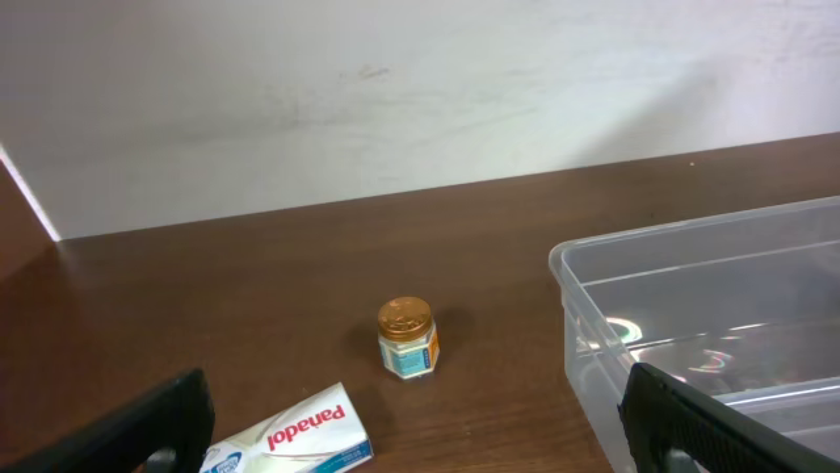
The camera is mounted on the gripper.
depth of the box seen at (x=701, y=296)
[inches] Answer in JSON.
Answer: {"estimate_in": 11.6}
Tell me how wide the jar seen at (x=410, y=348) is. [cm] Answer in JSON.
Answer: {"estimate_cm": 4.3}
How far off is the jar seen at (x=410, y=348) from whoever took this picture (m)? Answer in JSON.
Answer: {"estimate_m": 0.307}
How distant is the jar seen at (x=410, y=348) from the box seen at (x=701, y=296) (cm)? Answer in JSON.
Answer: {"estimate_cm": 20.8}
